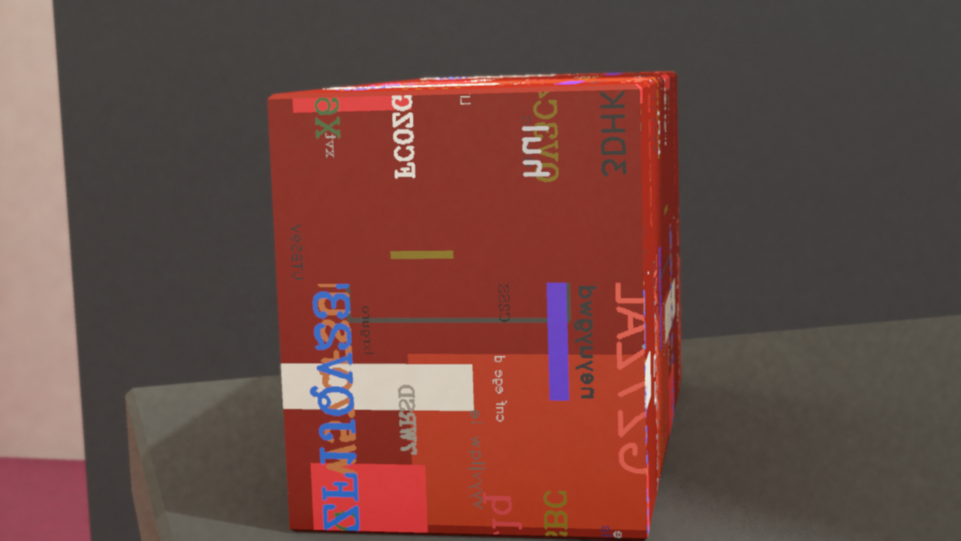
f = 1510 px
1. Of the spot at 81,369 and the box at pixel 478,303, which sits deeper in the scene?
the spot at 81,369
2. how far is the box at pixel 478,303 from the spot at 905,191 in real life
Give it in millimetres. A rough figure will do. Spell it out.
four hundred eighty-five millimetres
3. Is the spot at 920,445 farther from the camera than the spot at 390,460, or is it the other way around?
the spot at 920,445
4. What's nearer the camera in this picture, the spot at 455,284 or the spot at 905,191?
the spot at 455,284
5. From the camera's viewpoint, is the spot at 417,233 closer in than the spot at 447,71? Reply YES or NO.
YES
